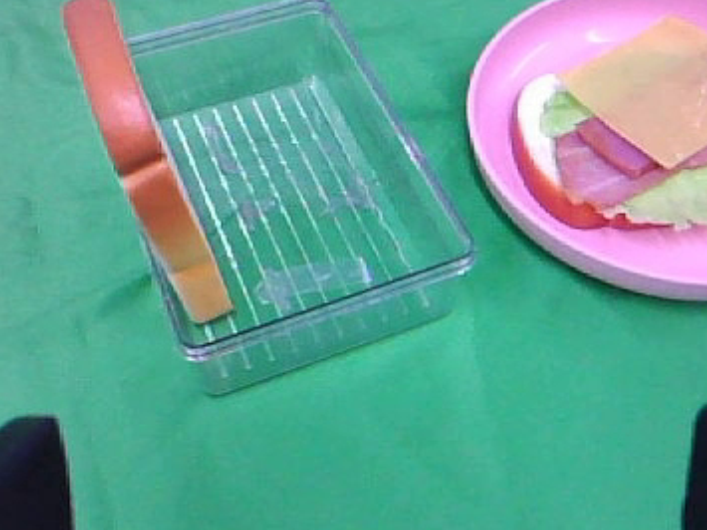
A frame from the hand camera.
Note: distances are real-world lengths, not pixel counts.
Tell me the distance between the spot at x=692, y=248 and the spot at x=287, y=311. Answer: about 0.200 metres
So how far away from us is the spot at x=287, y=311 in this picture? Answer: about 0.458 metres
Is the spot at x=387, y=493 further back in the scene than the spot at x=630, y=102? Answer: no
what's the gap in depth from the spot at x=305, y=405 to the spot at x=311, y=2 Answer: about 0.087 metres
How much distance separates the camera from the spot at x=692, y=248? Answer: about 0.479 metres
